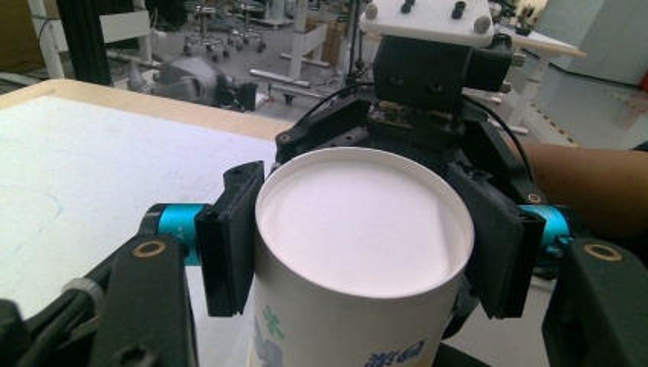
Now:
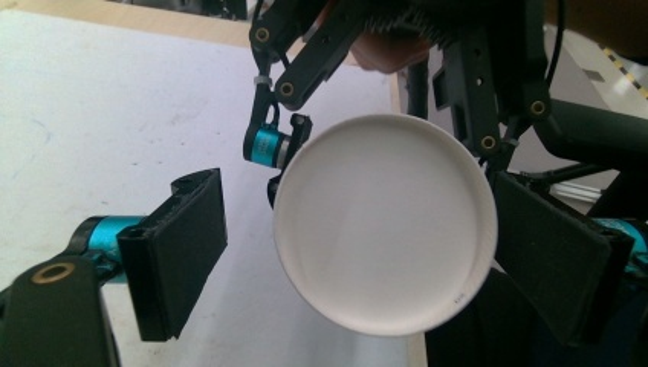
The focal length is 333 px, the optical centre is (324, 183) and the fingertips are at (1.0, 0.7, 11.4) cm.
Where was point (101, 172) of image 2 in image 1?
[105, 248]
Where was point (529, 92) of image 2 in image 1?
[520, 186]
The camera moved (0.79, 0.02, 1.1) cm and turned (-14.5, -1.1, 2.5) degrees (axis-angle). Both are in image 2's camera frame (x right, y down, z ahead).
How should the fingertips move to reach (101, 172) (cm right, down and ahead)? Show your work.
Same point in image 1: (105, 248)
Lens distortion: small
Corrected for the turn = (105, 248) rotated by (14.5, 1.1, -2.5) degrees = (119, 172)
Shift in x = 119 − 101 = 18 px
Pixels from centre = 119 − 324 = -205 px
Depth = (focal length × move right − pixels from centre × move ahead) / shift = (333 × 0.79 − (-205) × 1.1) / 18 = (263.07 − (-225.5)) / 18 = 488.57 / 18 = 27.1 cm
Right of the camera ≈ -18.3 cm
Down from the camera ≈ -0.9 cm
From the fingertips = (right, down, depth) − fingertips = (-18.3, -0.9, 27.1) − (1.0, 0.7, 11.4) = (-19.3, -1.6, 15.7) cm
Would closing now pinch that exact spot? no
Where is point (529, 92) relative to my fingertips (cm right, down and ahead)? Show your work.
Same point in image 1: (520, 186)
Lens distortion: small
Corrected for the turn = (520, 186) rotated by (14.5, 1.1, -2.5) degrees = (534, 90)
Shift in x = 534 − 529 = 5 px, too small to triangulate
Depth ≈ 12.7 cm
Right of the camera = (x − centre x) × depth / focal length = (529 − 324) × 12.7 / 333 = 7.8 cm
Down from the camera = (y − centre y) × depth / focal length = (92 − 183) × 12.7 / 333 = -3.5 cm
From the fingertips = (right, down, depth) − fingertips = (7.8, -3.5, 12.7) − (1.0, 0.7, 11.4) = (6.8, -4.2, 1.3) cm
Would closing now pinch that exact spot? no
